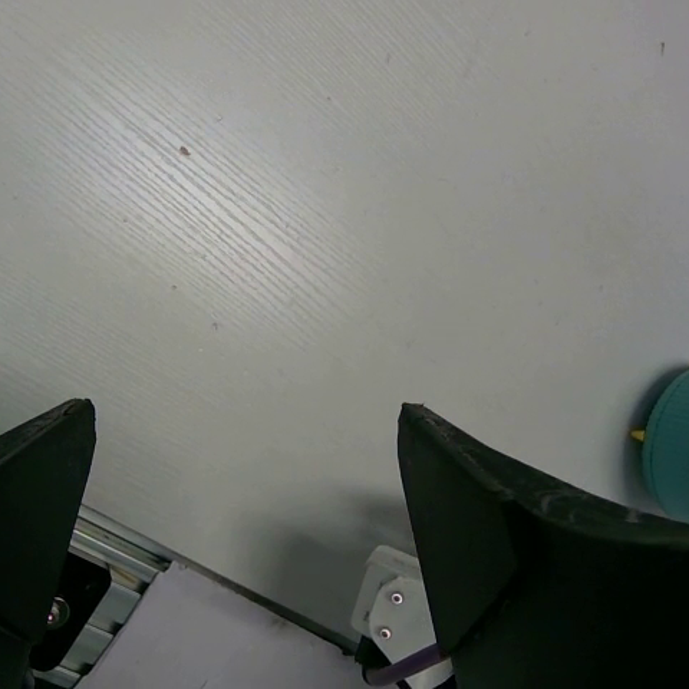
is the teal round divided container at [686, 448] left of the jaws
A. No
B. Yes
A.
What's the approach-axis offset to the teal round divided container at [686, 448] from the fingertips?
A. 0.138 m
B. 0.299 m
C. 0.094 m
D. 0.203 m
A.
